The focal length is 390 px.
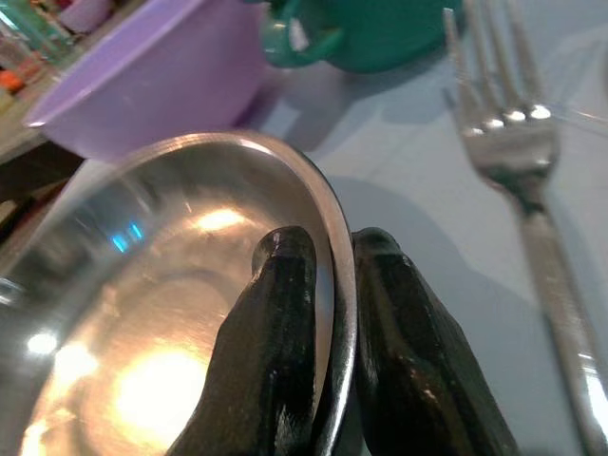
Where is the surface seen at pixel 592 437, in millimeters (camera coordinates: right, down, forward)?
(49, 37, 67)

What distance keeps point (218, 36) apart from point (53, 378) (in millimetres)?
150

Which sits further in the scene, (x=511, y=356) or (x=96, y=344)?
(x=96, y=344)

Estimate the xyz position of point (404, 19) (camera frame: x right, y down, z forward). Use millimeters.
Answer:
(34, -69, 130)

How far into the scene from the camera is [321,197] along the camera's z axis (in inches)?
4.01

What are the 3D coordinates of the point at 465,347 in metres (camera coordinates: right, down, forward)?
(0.027, 0.021, 0.064)

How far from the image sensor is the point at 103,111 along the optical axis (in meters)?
0.143

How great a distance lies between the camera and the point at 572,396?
7.1cm

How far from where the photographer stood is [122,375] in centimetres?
13.9

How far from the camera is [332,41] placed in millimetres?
138

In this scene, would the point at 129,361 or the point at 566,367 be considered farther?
the point at 129,361

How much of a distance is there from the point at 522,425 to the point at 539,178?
0.061m

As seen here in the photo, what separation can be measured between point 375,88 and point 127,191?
0.371ft

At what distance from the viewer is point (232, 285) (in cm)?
13.8

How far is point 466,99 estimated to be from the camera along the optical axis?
126 millimetres

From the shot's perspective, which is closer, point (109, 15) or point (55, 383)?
point (55, 383)

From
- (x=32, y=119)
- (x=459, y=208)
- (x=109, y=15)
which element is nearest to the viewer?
(x=459, y=208)

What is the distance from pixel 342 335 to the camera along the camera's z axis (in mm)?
72

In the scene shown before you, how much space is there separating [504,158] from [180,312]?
0.120 metres

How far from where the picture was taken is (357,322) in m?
0.073

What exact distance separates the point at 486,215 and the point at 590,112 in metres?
0.040

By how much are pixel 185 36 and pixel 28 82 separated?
3.396 ft

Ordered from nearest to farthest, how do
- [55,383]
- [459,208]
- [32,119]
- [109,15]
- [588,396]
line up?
1. [588,396]
2. [459,208]
3. [55,383]
4. [32,119]
5. [109,15]
